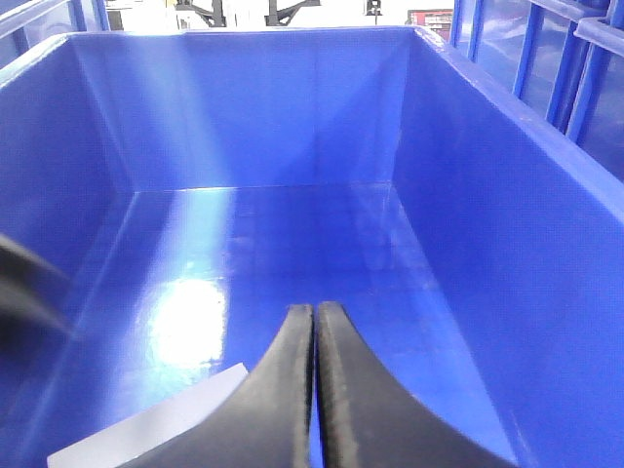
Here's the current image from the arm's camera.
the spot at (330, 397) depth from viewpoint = 8.3 centimetres
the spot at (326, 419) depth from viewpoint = 8.8 centimetres
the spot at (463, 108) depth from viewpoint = 33.7 centimetres
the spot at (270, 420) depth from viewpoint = 7.0 centimetres
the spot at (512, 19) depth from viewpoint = 69.9 centimetres
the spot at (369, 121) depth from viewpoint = 50.8 centimetres
